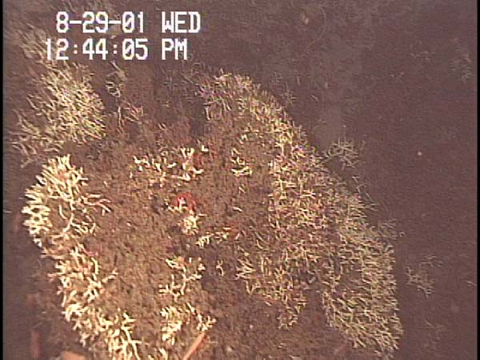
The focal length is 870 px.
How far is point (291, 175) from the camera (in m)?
2.424
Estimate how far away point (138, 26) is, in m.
2.426
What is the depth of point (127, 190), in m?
2.396
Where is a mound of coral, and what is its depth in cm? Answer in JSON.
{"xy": [198, 209], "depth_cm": 240.1}
